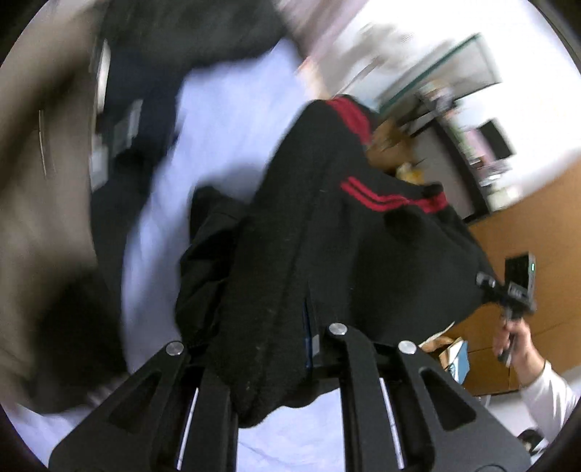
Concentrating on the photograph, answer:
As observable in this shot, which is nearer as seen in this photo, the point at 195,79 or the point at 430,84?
the point at 195,79

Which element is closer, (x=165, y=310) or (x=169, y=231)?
(x=165, y=310)

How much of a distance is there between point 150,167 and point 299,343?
0.252 meters

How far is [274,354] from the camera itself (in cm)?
7.2

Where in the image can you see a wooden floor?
(526, 225)

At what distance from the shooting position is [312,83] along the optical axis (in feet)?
2.577

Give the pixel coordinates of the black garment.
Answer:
(326, 236)

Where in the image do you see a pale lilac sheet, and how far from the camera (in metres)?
(225, 138), 0.337 metres

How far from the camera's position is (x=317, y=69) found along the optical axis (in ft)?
3.553

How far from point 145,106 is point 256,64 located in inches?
17.16

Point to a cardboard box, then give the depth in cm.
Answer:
(453, 352), 85.6 cm

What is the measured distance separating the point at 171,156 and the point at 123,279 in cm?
18.2

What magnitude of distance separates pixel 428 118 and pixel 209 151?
6.514 ft

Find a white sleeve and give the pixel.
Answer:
(548, 391)

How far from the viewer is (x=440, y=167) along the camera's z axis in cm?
149.9

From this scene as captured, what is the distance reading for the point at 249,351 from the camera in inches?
2.73

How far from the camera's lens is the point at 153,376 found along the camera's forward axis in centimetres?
5.4

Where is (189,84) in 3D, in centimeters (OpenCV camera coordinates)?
(-19.2, -29.0, 32.8)

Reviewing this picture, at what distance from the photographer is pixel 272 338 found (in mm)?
75

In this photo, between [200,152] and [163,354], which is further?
[200,152]

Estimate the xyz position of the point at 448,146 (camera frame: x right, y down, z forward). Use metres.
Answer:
(1.330, -0.724, 1.388)

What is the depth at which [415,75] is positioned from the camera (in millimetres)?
1030
